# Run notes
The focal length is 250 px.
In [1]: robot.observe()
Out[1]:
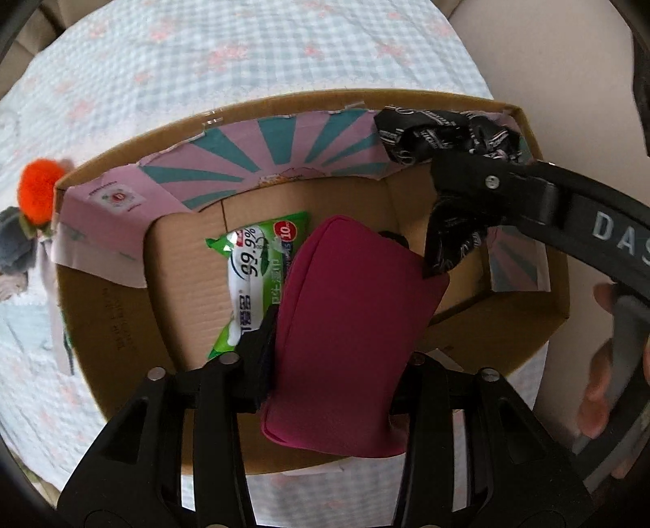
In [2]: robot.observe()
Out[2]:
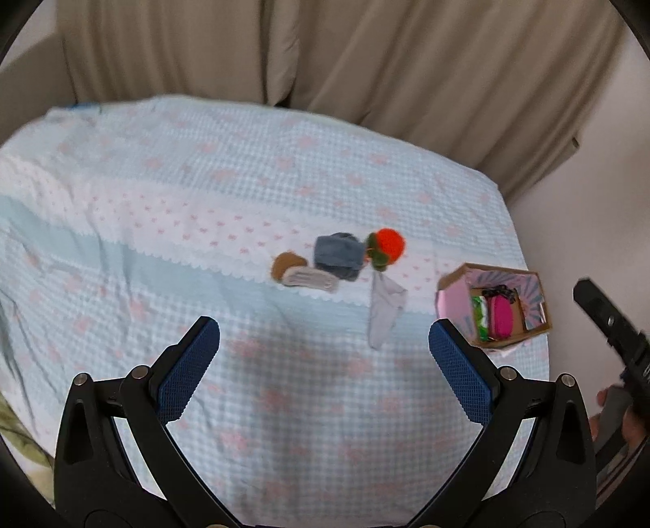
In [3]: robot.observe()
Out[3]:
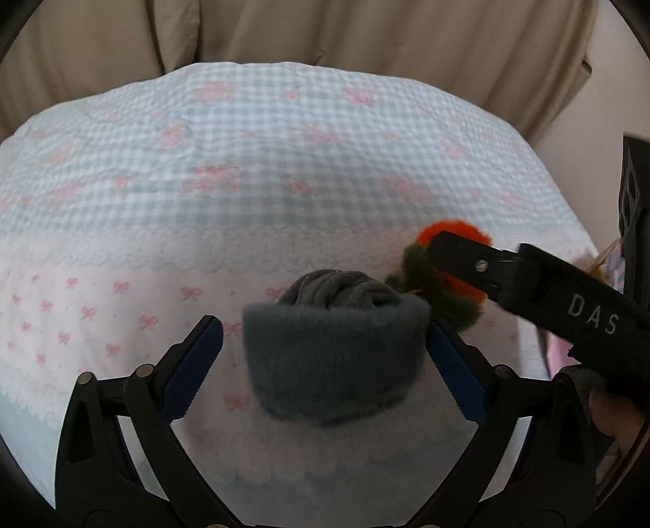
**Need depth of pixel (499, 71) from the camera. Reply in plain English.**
From the lens, pixel (499, 71) is about 17.6 inches away.

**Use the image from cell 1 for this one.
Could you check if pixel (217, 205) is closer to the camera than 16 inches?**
yep

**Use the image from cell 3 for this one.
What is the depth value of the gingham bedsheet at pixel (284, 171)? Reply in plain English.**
The gingham bedsheet at pixel (284, 171) is at a depth of 9.2 inches.

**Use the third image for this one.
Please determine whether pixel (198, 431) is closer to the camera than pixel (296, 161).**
yep

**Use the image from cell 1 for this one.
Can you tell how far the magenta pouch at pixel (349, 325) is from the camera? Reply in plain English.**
From where the picture was taken, the magenta pouch at pixel (349, 325) is about 3.1 inches away.

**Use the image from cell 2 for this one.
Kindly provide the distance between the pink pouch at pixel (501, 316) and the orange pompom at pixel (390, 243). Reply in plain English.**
Taking depth into account, the pink pouch at pixel (501, 316) and the orange pompom at pixel (390, 243) are 12.6 inches apart.

